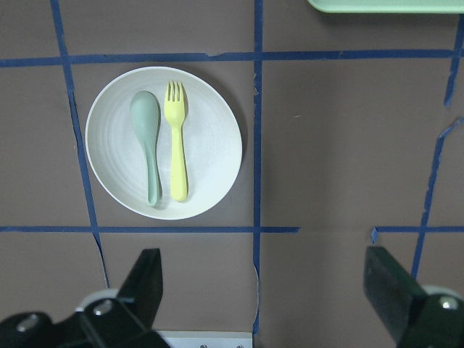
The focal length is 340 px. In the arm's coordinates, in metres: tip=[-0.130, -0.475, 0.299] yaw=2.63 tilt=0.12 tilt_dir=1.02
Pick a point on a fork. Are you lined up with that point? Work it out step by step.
Fork: pixel (175, 106)
Where the gripper would land: (252, 128)
Gap right in the picture ≈ -0.096 m
Gap up in the picture ≈ 0.031 m
Picture right, in the arm's axes = (cos(yaw), sin(yaw)) = (cos(2.63), sin(2.63)) = (-0.872, 0.490)
Picture up, in the arm's axes = (-sin(yaw), cos(yaw)) = (-0.490, -0.872)
Move = gap right · picture right + gap up · picture up = -0.096 · (-0.872, 0.490) + 0.031 · (-0.490, -0.872) = (0.069, -0.074) m
Target = tip + move = (-0.130, -0.475) + (0.069, -0.074) = (-0.061, -0.549) m
Distance to move = √(0.069² + (-0.074)²) = 0.101 m
Lined up (within 0.02 m)? 0.101 ≥ 0.02, so no
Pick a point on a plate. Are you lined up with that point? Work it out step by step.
Plate: pixel (212, 132)
Where the gripper would land: (252, 128)
Gap right in the picture ≈ -0.053 m
Gap up in the picture ≈ -0.004 m
Picture right, in the arm's axes = (cos(yaw), sin(yaw)) = (cos(2.63), sin(2.63)) = (-0.872, 0.490)
Picture up, in the arm's axes = (-sin(yaw), cos(yaw)) = (-0.490, -0.872)
Move = gap right · picture right + gap up · picture up = -0.053 · (-0.872, 0.490) + (-0.004) · (-0.490, -0.872) = (0.048, -0.022) m
Target = tip + move = (-0.130, -0.475) + (0.048, -0.022) = (-0.082, -0.497) m
Distance to move = √(0.048² + (-0.022)²) = 0.053 m
Lined up (within 0.02 m)? 0.053 ≥ 0.02, so no
